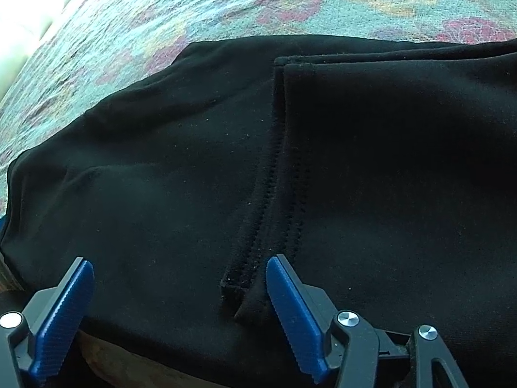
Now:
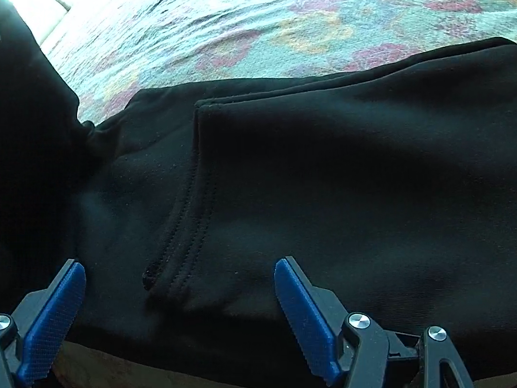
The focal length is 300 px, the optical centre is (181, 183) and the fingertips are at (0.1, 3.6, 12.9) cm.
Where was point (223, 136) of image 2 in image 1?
[316, 104]
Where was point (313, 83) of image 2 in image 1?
[416, 50]
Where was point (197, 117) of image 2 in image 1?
[282, 78]
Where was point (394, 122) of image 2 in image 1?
out of view
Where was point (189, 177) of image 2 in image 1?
[271, 153]
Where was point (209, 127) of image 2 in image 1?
[298, 91]
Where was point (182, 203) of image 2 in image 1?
[265, 186]
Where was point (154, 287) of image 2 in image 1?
[237, 297]
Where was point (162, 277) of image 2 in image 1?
[248, 285]
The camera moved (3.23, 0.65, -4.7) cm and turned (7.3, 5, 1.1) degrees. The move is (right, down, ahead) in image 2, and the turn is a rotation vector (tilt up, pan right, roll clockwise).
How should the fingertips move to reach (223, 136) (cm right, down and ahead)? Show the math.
Same point in image 1: (316, 104)
Lens distortion: too large to triangulate
Depth: about 18.2 cm
Right of the camera = (x - centre x) * depth / focal length = (223 - 181) * 18.2 / 300 = 2.5 cm
Down from the camera = (y - centre y) * depth / focal length = (136 - 183) * 18.2 / 300 = -2.9 cm
Offset = (right, down, depth) - fingertips = (2.5, -2.9, 18.2) - (0.1, 3.6, 12.9) = (2.4, -6.5, 5.3) cm
Is that point where the fingertips would close? no
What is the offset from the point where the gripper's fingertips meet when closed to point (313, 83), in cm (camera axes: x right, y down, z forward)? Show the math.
Same point in image 1: (416, 50)
Lens distortion: too large to triangulate
Depth: about 16.5 cm
Right of the camera: about 8.1 cm
Down from the camera: about -6.2 cm
Offset = (right, down, depth) - fingertips = (8.1, -6.2, 16.5) - (0.1, 3.6, 12.9) = (8.0, -9.8, 3.6) cm
Is that point where the fingertips would close? no
